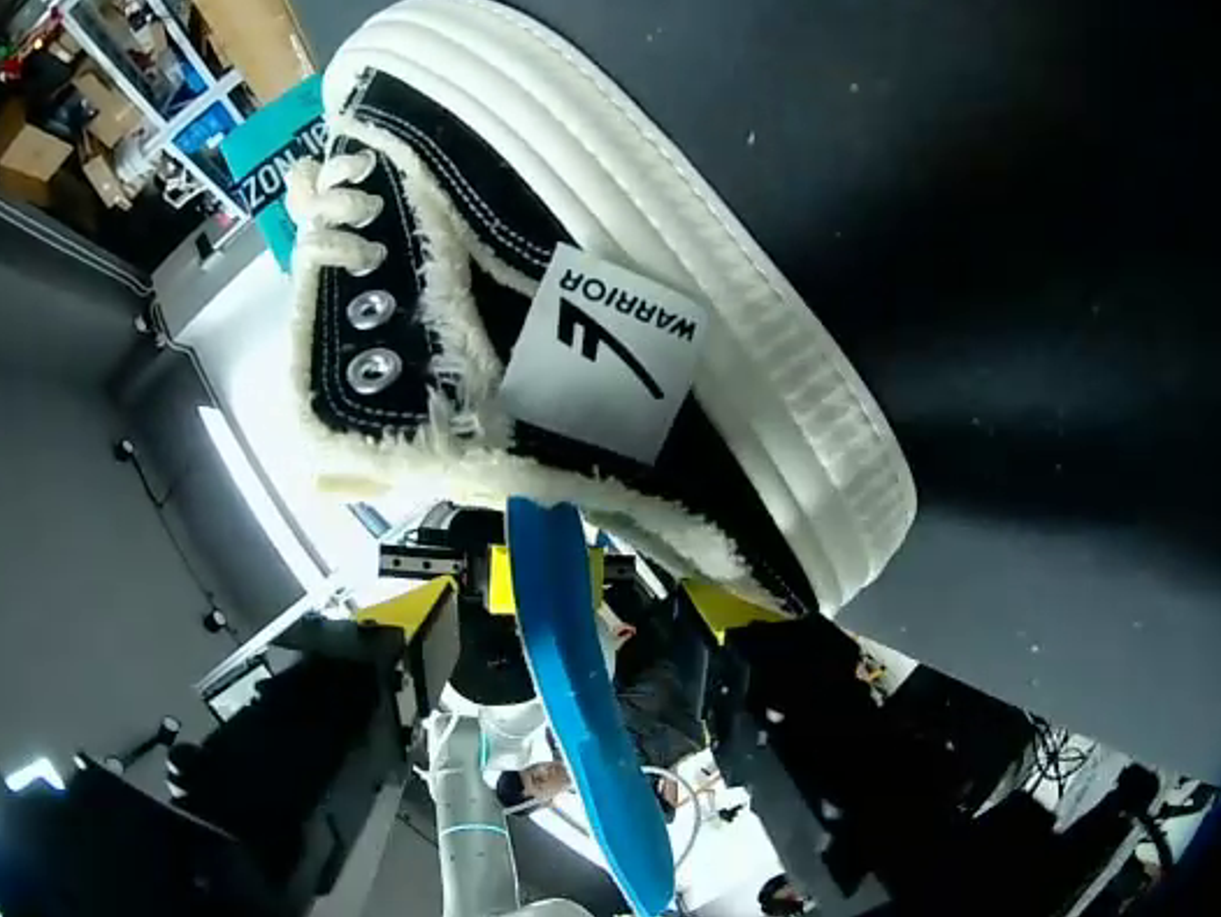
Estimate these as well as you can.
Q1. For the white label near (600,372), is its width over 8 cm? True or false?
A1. false

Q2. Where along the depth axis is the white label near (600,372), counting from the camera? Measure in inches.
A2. about 4.0 in

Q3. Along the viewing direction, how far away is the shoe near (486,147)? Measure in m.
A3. about 0.109 m

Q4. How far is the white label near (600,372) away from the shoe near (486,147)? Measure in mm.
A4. about 63 mm

